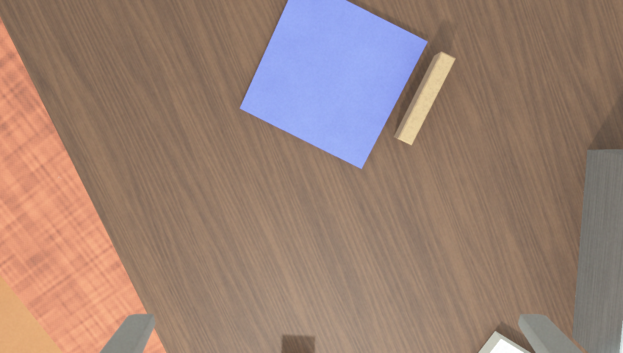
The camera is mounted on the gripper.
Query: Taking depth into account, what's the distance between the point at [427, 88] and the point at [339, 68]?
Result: around 0.058 m
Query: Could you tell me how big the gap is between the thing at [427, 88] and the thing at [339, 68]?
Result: around 0.008 m
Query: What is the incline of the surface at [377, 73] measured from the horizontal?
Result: around 0 degrees
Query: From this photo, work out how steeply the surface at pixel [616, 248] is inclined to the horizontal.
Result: around 90 degrees
